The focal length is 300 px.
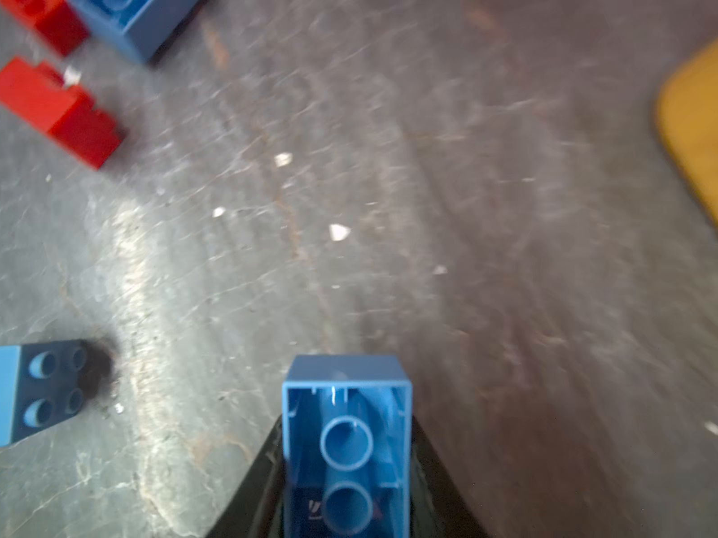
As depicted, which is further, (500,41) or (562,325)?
(500,41)

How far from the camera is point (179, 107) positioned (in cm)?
15.6

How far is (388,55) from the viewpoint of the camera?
0.608 ft

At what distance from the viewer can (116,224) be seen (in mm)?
142

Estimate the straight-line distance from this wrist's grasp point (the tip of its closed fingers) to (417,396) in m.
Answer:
0.075

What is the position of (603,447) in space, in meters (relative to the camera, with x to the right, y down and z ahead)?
(0.132, 0.091, 0.176)

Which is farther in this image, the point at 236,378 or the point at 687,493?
the point at 687,493

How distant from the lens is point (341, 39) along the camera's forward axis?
7.11 inches

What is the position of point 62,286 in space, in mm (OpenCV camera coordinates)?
(-140, 8, 133)

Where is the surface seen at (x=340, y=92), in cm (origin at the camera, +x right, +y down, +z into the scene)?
(-1.2, -9.8, 17.5)

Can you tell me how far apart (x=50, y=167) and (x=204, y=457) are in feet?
0.500

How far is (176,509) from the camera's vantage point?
0.131 meters

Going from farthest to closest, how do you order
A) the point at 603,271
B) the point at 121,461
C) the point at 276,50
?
1. the point at 603,271
2. the point at 276,50
3. the point at 121,461

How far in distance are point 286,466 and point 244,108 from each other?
6.44 inches

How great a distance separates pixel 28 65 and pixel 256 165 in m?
0.097

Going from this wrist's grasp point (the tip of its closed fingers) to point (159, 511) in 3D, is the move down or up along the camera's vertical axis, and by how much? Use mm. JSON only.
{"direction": "down", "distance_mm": 52}

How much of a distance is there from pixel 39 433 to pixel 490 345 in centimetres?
21.7

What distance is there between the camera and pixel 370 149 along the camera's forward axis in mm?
174

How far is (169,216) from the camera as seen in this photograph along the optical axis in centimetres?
14.7

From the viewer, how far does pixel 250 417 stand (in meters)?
0.142

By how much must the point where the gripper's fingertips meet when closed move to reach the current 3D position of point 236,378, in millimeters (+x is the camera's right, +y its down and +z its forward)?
(-52, 1, 48)

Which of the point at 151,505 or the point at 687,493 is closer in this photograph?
the point at 151,505

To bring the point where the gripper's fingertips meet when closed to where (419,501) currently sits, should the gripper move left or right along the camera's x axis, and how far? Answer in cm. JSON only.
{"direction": "right", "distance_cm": 2.0}

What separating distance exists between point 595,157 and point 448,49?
115mm

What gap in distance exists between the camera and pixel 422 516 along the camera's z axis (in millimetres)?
63

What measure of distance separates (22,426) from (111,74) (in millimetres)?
159

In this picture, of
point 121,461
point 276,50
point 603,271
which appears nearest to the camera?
point 121,461
